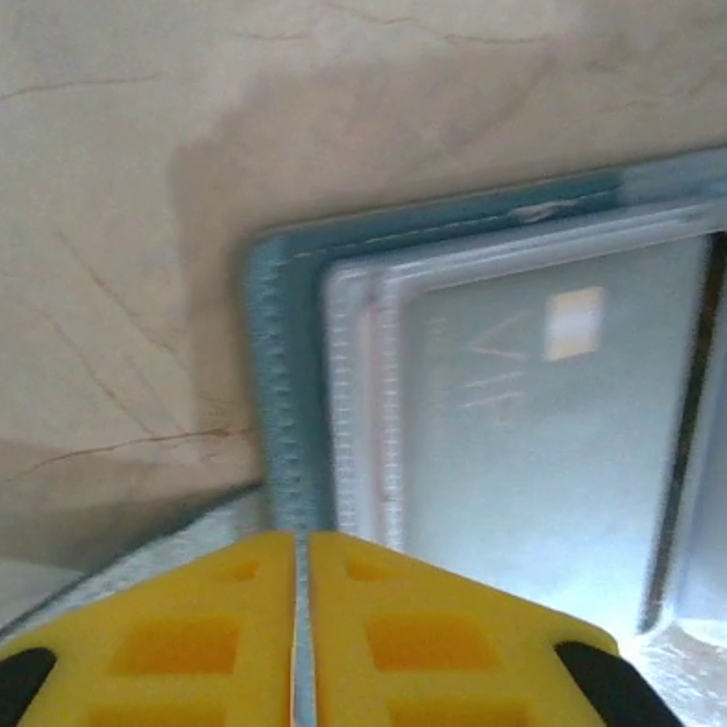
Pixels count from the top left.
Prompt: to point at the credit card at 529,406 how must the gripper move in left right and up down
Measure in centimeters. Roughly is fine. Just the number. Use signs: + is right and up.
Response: +4, +0

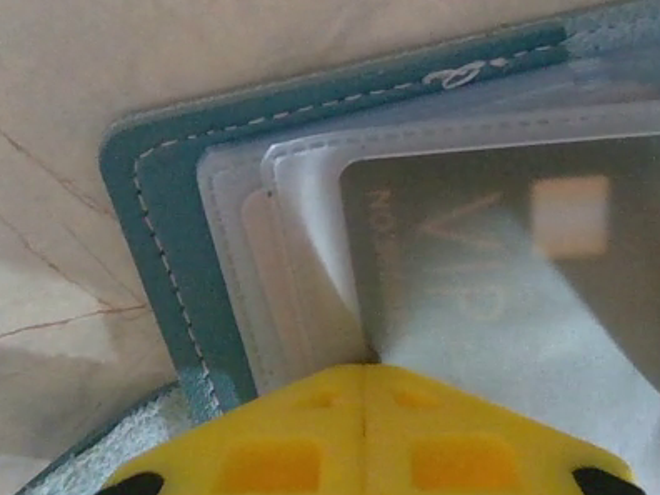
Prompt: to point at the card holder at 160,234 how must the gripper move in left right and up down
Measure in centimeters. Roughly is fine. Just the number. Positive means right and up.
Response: -3, +3

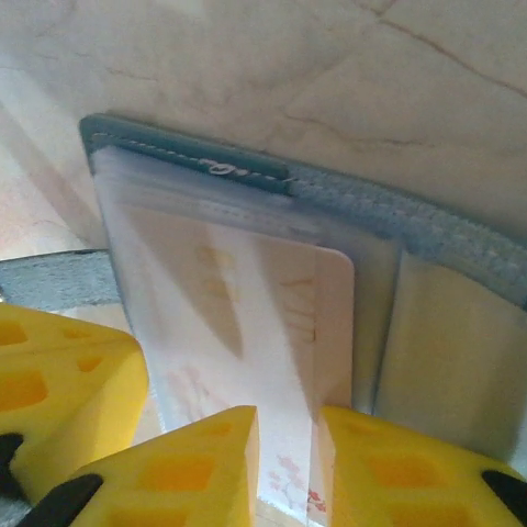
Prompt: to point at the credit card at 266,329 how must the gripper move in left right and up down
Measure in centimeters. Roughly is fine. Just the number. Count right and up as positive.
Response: +0, +2

